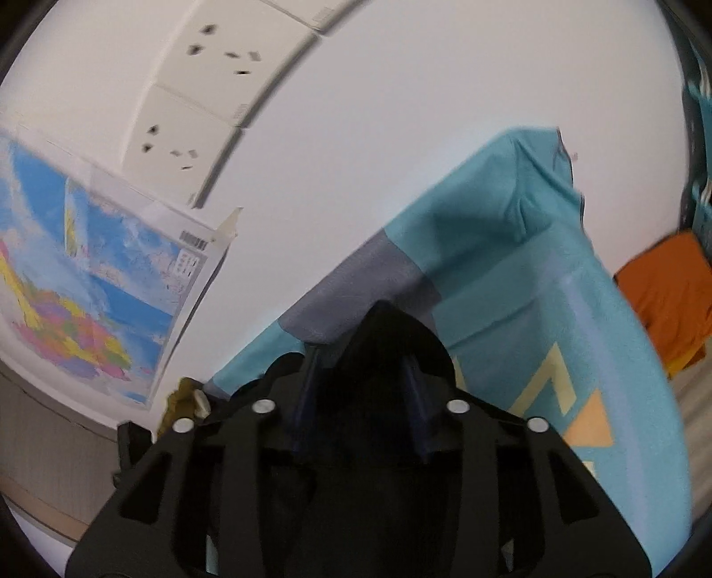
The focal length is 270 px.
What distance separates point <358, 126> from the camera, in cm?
Around 15.9 cm.

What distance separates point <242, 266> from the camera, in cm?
Around 24.7 cm.

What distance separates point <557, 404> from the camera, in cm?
Around 11.1 cm.

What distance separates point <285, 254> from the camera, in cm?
Around 24.0 cm.

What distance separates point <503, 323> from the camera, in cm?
Around 16.1 cm.

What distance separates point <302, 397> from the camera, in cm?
Around 8.3 cm.

